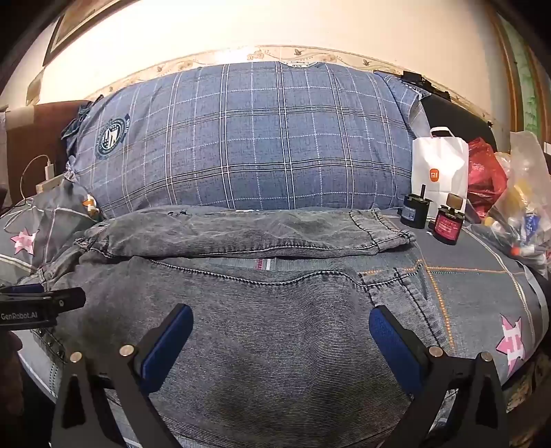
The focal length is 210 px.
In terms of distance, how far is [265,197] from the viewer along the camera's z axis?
576mm

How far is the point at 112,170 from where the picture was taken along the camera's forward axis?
508 mm

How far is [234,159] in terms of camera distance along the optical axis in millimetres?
544

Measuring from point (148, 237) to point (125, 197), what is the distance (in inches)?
15.77

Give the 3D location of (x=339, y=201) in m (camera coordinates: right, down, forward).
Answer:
(0.169, -0.107, 0.563)

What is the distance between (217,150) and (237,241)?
1.211ft

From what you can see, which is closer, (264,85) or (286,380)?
(286,380)

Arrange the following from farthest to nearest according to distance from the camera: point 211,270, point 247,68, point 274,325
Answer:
point 247,68 → point 211,270 → point 274,325

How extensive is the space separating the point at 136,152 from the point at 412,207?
761 mm

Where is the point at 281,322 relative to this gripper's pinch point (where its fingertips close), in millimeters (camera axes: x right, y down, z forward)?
(2, 40, 58)

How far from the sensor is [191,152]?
532 millimetres

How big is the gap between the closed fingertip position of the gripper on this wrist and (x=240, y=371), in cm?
7.2

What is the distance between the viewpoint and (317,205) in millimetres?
574

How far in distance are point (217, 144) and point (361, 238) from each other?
0.46 m

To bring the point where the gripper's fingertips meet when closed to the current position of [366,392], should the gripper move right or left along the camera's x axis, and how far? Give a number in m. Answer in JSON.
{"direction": "right", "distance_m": 0.062}

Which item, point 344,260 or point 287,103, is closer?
point 344,260

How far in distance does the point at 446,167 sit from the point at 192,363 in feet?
1.91

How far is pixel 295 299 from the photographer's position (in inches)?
8.37

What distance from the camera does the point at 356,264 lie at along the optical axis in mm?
266

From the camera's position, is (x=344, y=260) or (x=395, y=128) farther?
(x=395, y=128)

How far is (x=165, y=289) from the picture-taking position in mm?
218

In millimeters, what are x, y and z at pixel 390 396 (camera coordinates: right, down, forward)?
(82, 114, 107)

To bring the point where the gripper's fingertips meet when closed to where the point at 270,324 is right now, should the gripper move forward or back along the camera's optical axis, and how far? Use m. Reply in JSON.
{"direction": "forward", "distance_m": 0.057}

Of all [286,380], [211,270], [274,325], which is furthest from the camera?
[211,270]

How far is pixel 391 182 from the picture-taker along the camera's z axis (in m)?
0.53

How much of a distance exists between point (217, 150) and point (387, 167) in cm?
48.2

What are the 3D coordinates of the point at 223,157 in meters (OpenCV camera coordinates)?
(-0.151, -0.226, 0.542)
